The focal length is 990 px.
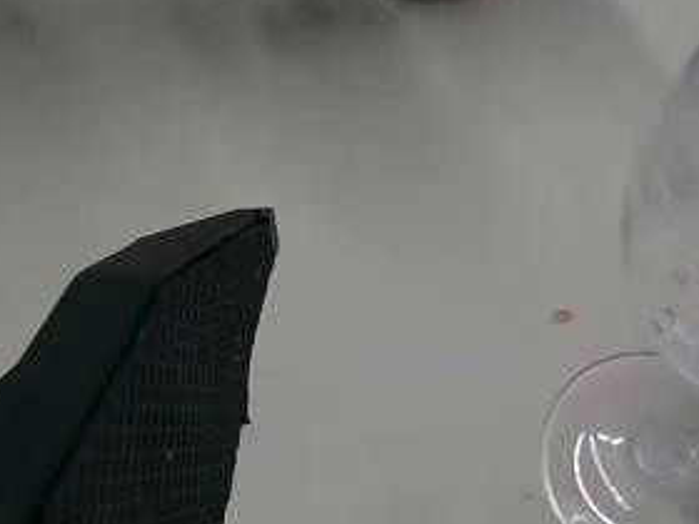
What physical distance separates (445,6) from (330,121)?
0.233 ft

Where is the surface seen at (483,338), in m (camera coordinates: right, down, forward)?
(0.041, 0.023, 0.301)

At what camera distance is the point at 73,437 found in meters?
0.07

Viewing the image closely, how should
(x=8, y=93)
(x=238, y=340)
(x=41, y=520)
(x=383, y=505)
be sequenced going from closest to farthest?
(x=41, y=520)
(x=238, y=340)
(x=383, y=505)
(x=8, y=93)

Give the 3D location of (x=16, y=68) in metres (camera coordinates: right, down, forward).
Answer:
(-0.115, -0.068, 0.358)

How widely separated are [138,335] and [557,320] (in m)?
0.24

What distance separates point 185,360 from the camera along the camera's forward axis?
0.272ft

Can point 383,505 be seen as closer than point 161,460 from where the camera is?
No

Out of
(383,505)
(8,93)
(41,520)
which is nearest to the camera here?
(41,520)

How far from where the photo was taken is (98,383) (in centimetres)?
7.1

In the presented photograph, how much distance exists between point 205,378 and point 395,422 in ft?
0.67

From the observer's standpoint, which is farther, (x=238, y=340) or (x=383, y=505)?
(x=383, y=505)

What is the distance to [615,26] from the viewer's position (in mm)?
368

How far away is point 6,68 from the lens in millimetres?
357

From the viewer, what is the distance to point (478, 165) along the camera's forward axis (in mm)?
333

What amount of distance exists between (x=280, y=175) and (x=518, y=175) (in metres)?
0.08

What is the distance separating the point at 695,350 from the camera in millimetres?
174

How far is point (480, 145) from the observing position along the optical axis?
1.107 ft

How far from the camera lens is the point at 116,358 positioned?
7.3 centimetres

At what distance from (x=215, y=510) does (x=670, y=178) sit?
103 mm

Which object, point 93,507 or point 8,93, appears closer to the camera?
point 93,507

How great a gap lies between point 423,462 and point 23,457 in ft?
0.73

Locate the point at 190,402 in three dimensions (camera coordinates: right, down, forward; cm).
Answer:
(-1.2, 1.1, 8.4)
